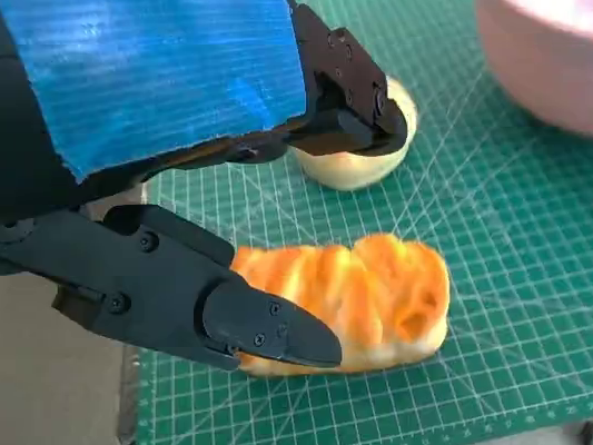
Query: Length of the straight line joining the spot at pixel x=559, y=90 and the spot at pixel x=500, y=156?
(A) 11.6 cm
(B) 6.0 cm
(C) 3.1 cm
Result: (B)
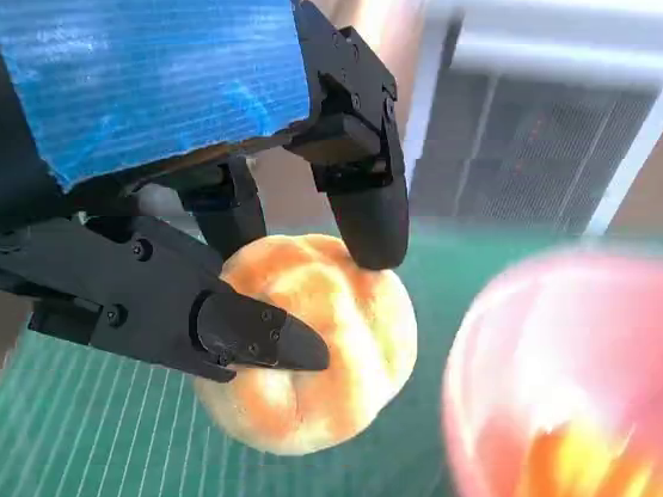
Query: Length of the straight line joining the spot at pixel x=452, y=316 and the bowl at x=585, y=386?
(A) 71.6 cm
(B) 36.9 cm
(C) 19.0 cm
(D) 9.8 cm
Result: (D)
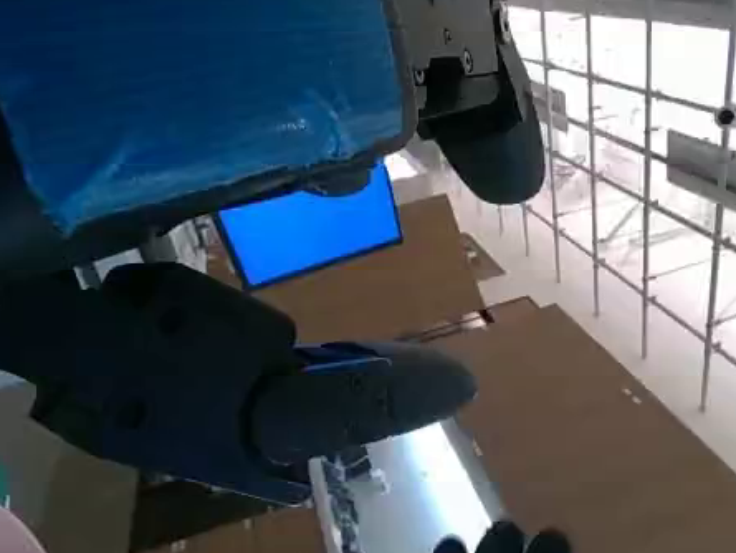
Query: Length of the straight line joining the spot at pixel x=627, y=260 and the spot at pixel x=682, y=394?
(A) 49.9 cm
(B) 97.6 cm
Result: (B)
